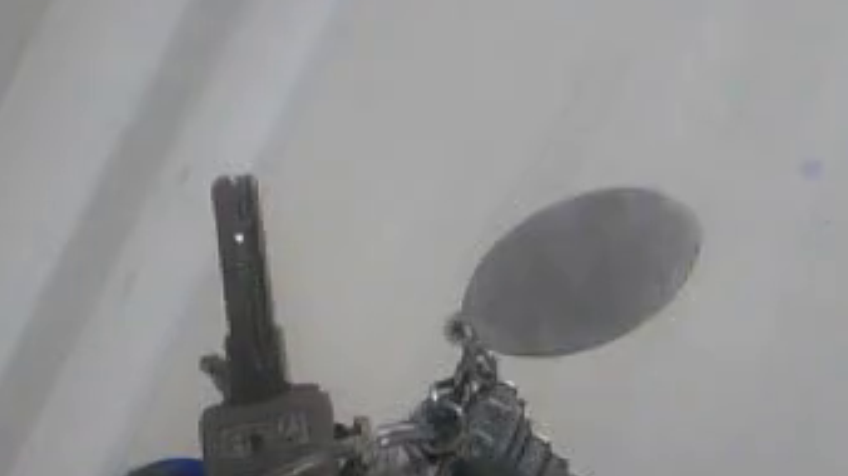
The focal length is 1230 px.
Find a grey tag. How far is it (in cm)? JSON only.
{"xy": [583, 271], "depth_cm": 28.1}
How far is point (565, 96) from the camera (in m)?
0.289
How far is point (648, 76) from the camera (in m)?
0.283
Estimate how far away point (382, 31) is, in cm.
30.6
